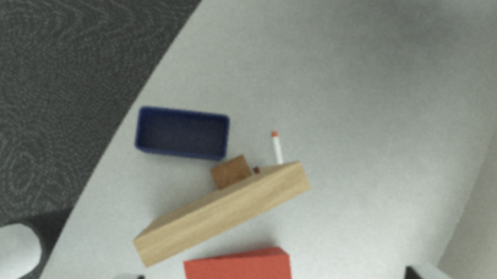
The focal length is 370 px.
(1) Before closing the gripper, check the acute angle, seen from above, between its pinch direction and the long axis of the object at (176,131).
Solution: ~8 degrees.
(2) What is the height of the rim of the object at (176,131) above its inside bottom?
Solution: ~5.5cm.
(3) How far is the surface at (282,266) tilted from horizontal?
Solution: ~24 degrees.
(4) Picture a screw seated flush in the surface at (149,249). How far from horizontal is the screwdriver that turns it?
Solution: ~90 degrees.
